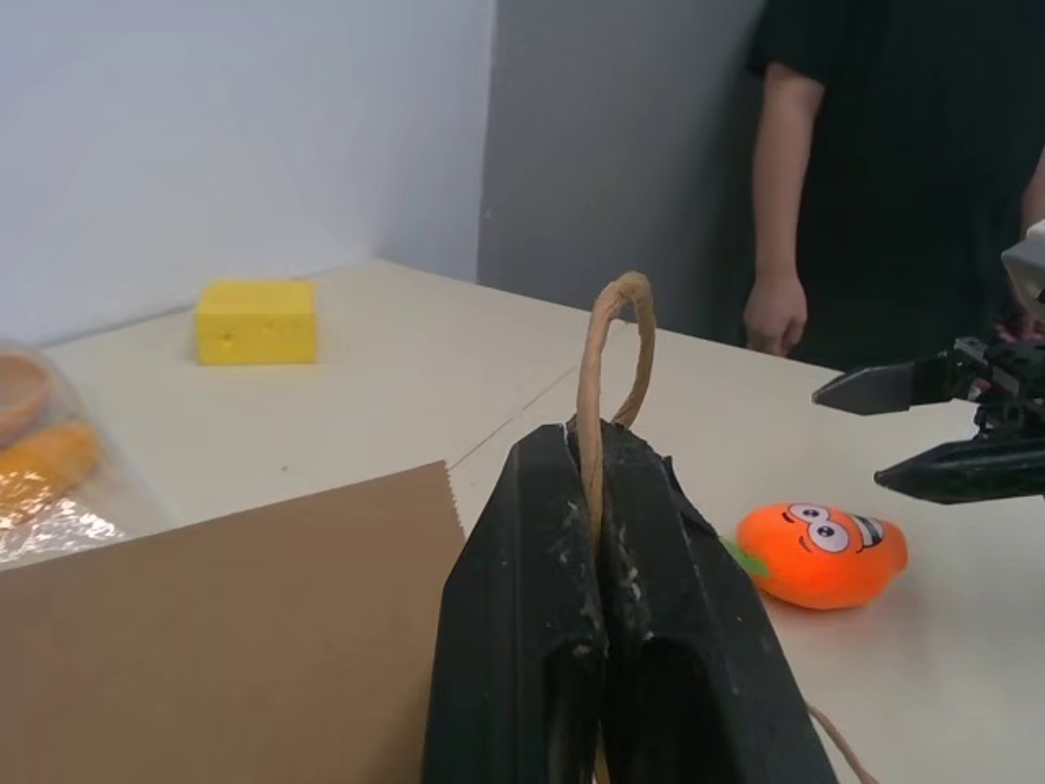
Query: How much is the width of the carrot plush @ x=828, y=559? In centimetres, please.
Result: Approximately 5.2 cm.
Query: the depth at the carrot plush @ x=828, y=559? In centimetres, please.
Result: Roughly 32.7 cm from the viewpoint.
